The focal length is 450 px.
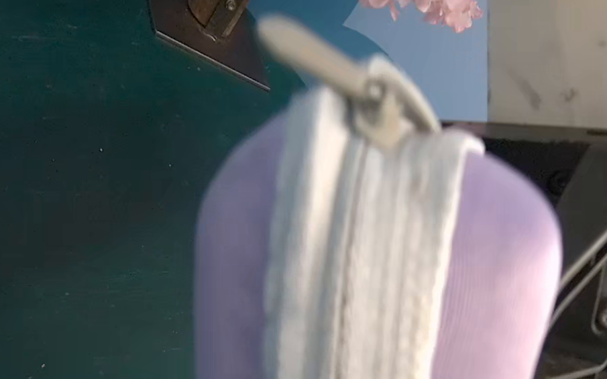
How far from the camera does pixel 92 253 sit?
32.7cm

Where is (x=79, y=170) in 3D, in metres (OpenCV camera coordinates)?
(-0.154, -0.007, 0.360)

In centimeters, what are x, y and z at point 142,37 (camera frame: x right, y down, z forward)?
(-14.5, -12.7, 49.3)

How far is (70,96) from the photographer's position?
1.299ft

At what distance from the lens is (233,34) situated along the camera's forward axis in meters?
0.604

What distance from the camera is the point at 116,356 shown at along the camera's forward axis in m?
0.293

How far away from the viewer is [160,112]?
44.7cm

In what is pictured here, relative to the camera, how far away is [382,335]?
0.050 m

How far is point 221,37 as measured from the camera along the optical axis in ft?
1.908

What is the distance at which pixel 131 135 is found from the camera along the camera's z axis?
0.409m

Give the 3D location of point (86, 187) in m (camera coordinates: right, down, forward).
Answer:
(-0.149, 0.003, 0.356)

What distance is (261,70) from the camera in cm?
60.1
